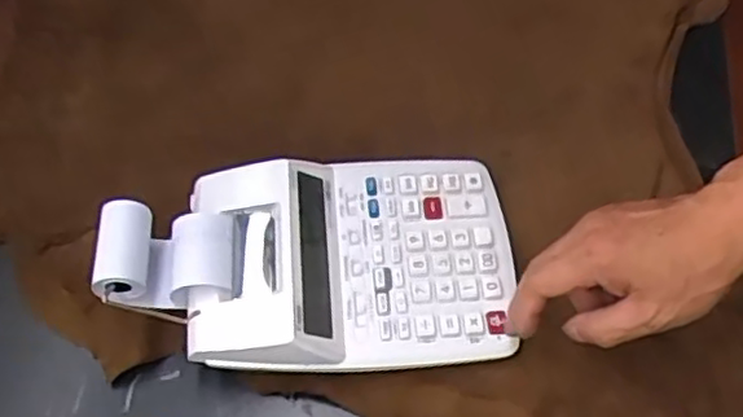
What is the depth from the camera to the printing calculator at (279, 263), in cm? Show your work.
Edge pixels: (92, 268), (517, 271)
Actual size across the view ~ 29.1 cm
Size in pixels = sqrt((517 - 92)**2 + (271 - 268)**2) = 425 px
Focal length ~ 780 px
Depth = focal length * actual size / size in pixels = 780 * 29.1 / 425 = 53.4 cm
